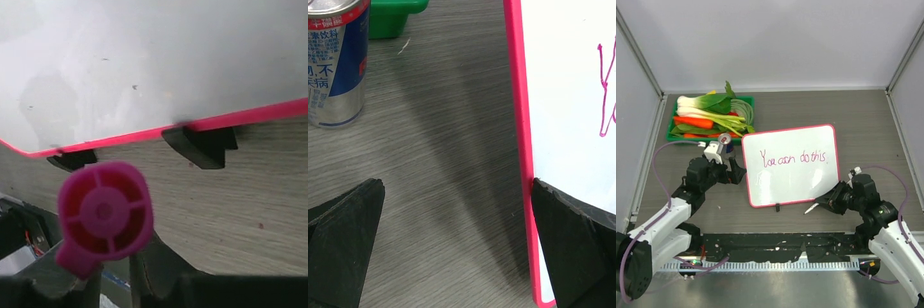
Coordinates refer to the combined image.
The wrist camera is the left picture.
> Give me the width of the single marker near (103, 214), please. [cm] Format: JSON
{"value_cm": 1.8}
